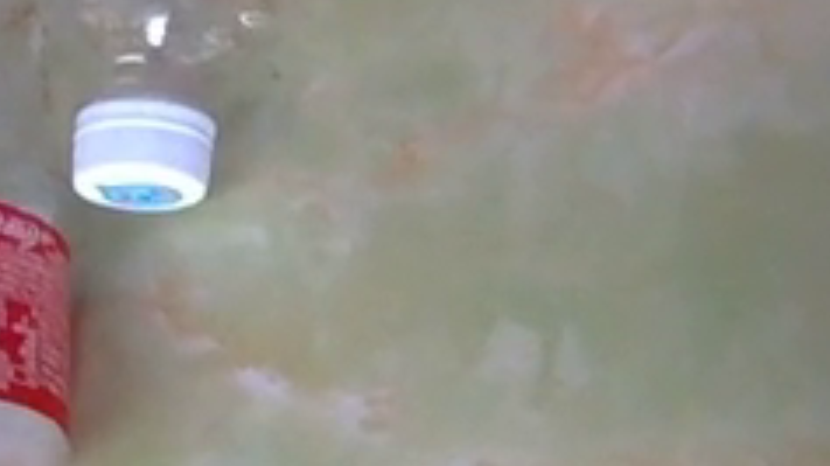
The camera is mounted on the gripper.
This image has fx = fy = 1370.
Can you estimate how wide the white cap actually is (centimeters)? Number only.

3.0

Estimate how far from the lens the white cap is. In centimeters, please. Number only.

30.0

